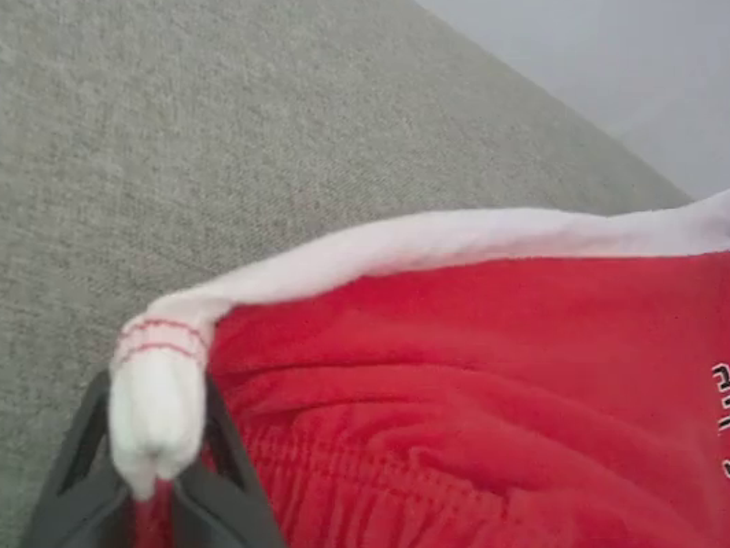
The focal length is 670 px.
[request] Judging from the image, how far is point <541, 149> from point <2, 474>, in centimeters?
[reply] 27.6 cm
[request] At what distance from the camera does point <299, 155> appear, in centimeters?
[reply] 18.3 cm
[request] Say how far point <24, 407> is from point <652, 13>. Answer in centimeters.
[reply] 56.2 cm
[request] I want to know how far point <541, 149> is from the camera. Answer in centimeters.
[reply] 32.2 cm
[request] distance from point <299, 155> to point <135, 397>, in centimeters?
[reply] 11.5 cm
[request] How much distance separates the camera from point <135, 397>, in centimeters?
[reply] 7.8 cm
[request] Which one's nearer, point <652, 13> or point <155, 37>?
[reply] point <155, 37>
